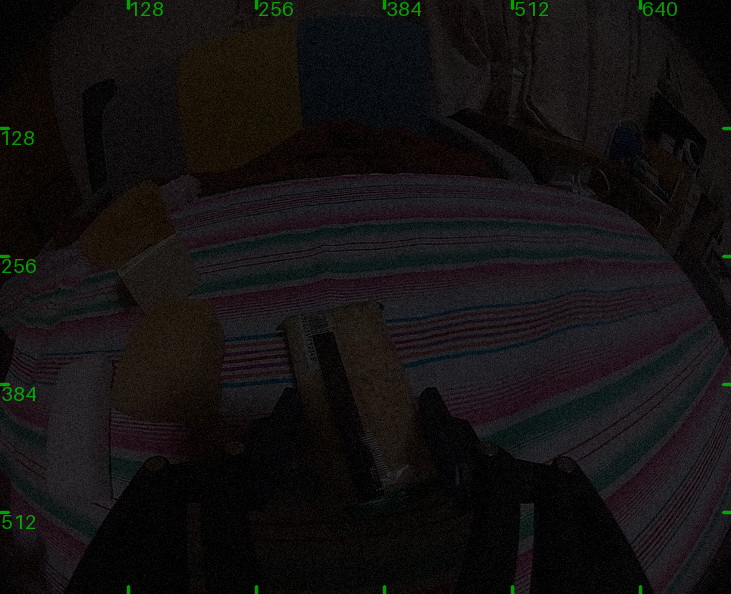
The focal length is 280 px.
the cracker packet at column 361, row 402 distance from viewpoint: 109 millimeters
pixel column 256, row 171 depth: 382 millimeters
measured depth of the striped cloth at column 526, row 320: 158 millimeters
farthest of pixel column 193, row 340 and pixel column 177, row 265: pixel column 177, row 265
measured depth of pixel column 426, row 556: 80 millimeters
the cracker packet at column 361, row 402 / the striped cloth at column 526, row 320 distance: 122 millimeters
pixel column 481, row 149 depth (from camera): 466 millimeters
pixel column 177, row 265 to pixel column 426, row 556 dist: 214 millimeters
